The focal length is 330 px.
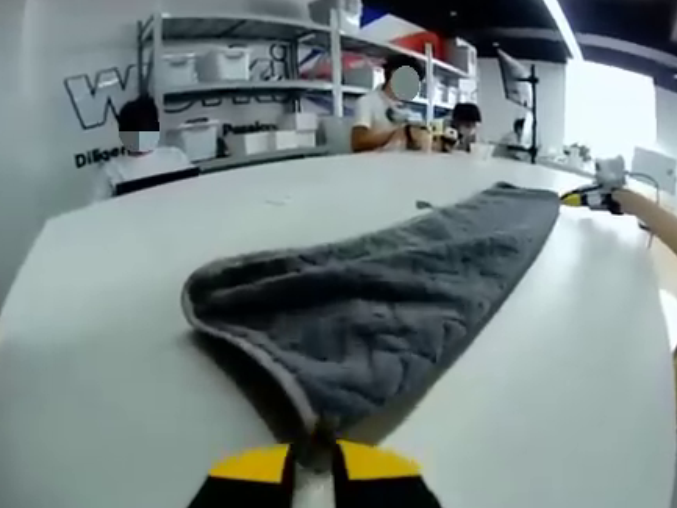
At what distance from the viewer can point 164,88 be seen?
1.852 m

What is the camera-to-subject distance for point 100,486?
0.294ft

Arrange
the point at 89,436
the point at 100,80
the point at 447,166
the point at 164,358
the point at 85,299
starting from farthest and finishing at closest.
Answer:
the point at 100,80, the point at 447,166, the point at 85,299, the point at 164,358, the point at 89,436

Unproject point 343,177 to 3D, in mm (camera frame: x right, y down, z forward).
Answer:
(12, -193, 813)

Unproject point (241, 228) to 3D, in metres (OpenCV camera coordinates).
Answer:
(-0.129, -0.035, 0.427)

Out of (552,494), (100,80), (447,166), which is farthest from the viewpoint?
(100,80)

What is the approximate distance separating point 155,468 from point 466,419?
15.0 centimetres

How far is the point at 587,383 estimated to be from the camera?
148 millimetres

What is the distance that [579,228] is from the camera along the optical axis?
0.467 m

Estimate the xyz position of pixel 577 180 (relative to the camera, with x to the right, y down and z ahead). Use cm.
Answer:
(113.7, -39.0, 124.2)

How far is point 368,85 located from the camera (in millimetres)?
3044

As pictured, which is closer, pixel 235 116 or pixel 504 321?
pixel 504 321

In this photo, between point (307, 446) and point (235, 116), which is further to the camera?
point (235, 116)

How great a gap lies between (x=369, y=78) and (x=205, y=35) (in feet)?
5.408

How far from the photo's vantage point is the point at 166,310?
0.773ft

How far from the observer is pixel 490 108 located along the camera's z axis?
4.794 meters

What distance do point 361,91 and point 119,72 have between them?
2137 millimetres

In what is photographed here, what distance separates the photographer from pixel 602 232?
46.3cm

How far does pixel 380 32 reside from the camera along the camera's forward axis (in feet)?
11.636

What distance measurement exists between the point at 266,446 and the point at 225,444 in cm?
2.0

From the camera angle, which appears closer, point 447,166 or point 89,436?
point 89,436

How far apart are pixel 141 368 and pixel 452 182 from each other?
2.548ft

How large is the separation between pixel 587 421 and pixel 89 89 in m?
2.787
